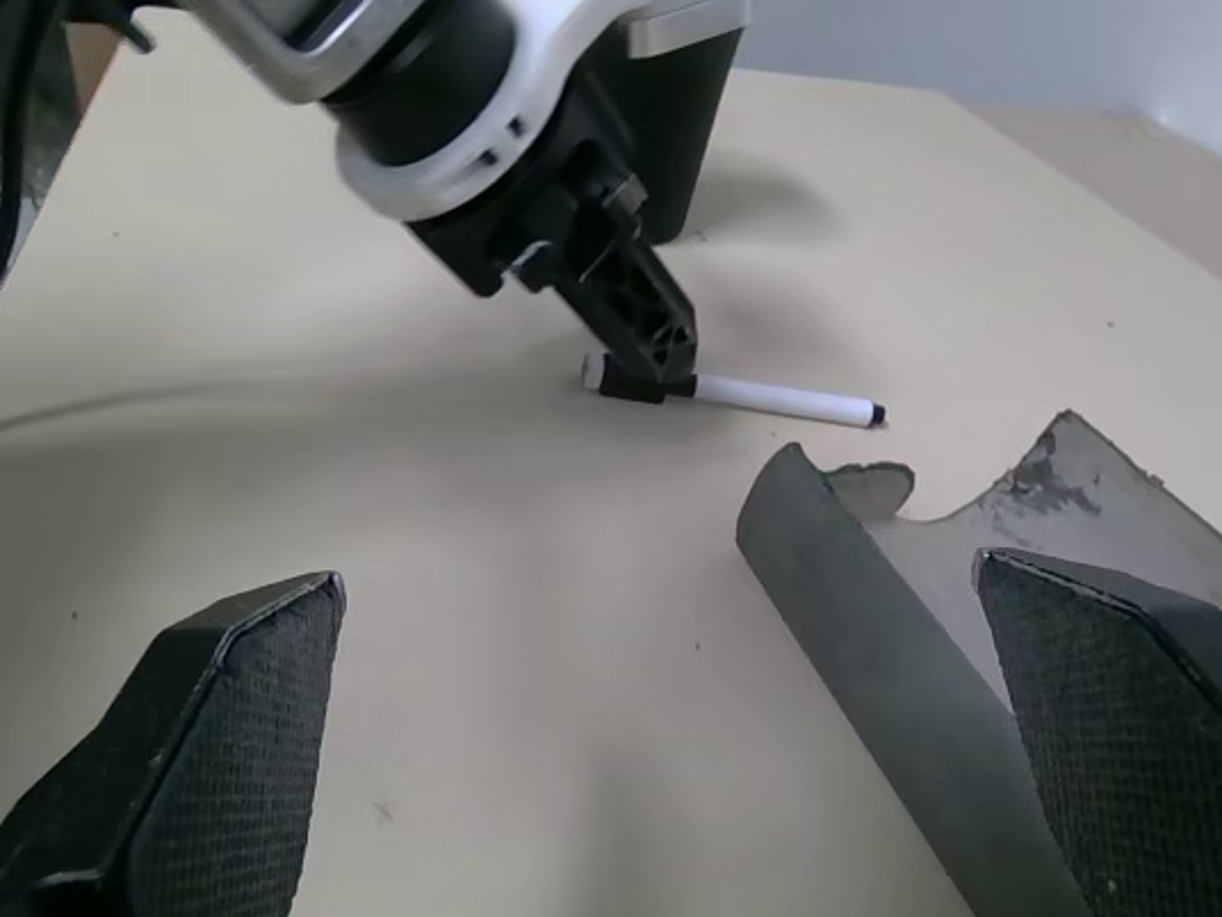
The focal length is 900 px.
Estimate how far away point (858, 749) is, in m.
0.220
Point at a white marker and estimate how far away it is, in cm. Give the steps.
Position in the image: (605, 377)
Edges: (585, 370), (881, 423)
Size in pixels = √((881 − 585)² + (423 − 370)²) = 301 px
Real size ≈ 10.7 cm
Distance = focal length × real size / size in pixels = 900 × 10.7 / 301 = 32.0 cm
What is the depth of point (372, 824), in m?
0.188
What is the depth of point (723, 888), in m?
0.187
